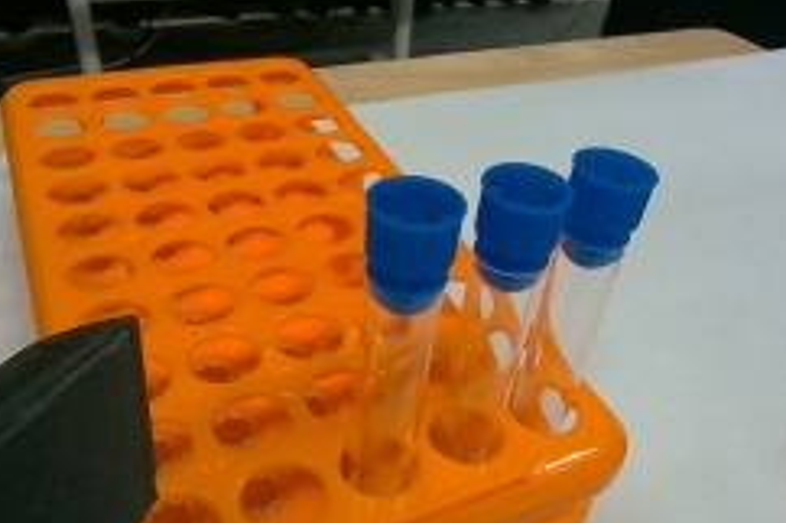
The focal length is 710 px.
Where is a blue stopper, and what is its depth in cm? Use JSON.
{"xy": [612, 180], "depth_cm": 13.1}
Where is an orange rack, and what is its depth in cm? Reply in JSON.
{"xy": [196, 170], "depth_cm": 24.5}
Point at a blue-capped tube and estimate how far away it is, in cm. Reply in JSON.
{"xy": [417, 206], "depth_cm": 11.8}
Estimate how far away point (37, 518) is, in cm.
6.6
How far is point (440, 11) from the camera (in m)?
2.35
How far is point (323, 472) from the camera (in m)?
0.16
